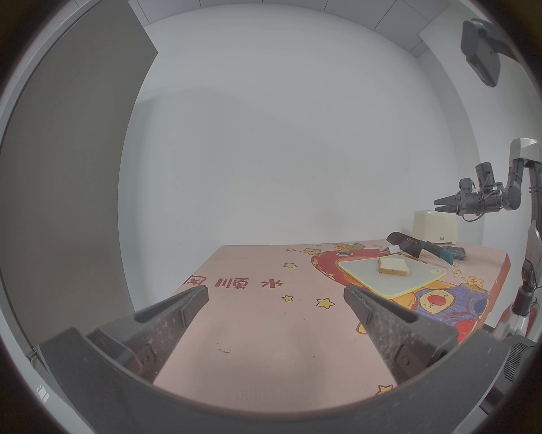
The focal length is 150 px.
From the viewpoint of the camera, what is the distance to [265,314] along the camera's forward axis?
0.19 m

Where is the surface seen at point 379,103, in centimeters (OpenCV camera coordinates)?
(66.0, -71.1, 64.2)

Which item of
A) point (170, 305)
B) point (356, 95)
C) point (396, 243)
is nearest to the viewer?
point (170, 305)

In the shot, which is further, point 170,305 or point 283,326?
point 283,326

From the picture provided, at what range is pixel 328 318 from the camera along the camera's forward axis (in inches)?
6.97

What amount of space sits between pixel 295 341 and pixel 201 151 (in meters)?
0.71

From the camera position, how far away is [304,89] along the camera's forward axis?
60.3 cm

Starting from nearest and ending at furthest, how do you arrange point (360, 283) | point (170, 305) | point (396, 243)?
point (170, 305) → point (360, 283) → point (396, 243)

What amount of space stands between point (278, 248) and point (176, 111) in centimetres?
81.7

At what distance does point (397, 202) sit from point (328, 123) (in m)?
0.58

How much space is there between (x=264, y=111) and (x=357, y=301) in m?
0.76

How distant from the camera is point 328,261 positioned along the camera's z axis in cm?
41.2

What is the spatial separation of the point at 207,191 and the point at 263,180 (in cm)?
24.4

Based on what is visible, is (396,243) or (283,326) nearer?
(283,326)

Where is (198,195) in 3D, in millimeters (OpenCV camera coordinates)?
(-317, -98, 584)

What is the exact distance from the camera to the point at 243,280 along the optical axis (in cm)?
29.9

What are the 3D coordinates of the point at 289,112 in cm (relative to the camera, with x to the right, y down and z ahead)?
(7.7, -50.0, 60.2)

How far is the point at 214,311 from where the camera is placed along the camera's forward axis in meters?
0.19

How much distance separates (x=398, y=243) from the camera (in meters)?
0.44

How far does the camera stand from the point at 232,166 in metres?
0.59

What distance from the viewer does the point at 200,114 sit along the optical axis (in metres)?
0.56

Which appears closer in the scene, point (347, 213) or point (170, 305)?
point (170, 305)

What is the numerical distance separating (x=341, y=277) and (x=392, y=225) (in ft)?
2.11
